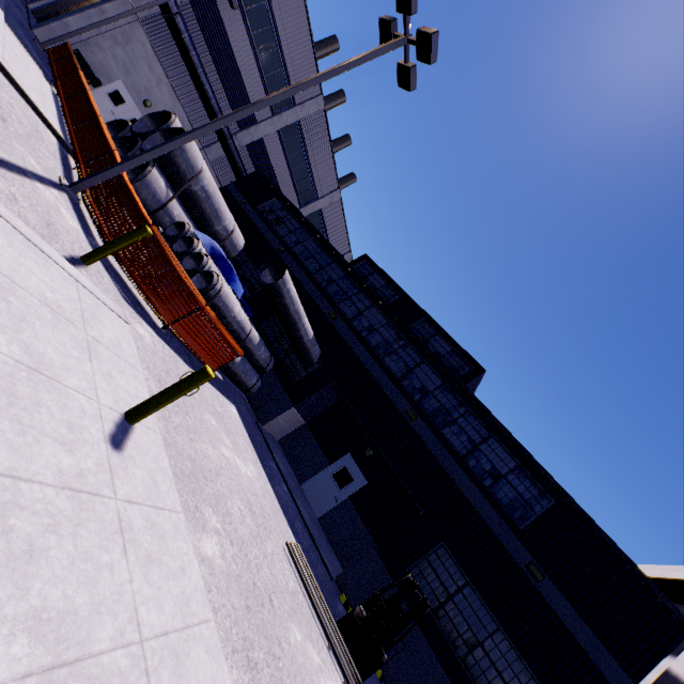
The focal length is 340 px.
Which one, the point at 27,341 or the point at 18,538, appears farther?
the point at 27,341

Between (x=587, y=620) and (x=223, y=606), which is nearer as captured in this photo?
(x=223, y=606)

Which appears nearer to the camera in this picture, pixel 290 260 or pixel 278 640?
pixel 278 640

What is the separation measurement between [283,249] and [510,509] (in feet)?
53.6

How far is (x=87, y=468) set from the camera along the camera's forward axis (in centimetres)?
329

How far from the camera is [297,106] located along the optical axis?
84.7 ft

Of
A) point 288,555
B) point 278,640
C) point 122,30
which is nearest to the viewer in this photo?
point 278,640

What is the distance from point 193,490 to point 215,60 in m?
26.5

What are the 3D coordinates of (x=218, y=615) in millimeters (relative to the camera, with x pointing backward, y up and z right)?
(-4180, -3337, -1509)

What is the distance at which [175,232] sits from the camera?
43.1ft

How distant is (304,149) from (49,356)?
97.4 ft

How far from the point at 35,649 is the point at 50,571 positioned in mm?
470

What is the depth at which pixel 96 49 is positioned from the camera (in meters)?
18.7

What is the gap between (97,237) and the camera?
8.19 meters

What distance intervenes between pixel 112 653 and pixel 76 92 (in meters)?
18.1

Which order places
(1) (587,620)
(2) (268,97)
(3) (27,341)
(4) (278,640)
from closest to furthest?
(3) (27,341) → (4) (278,640) → (2) (268,97) → (1) (587,620)

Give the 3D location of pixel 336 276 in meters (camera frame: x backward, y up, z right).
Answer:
(-18.23, 3.50, -0.31)

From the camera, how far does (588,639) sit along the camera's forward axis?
9.32m

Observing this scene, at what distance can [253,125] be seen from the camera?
25203 mm

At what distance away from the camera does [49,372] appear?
357 cm

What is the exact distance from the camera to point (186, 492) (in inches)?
204

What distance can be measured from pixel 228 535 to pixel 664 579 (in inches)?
660

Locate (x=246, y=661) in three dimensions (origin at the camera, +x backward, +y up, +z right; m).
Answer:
(-4.18, -3.90, -1.17)
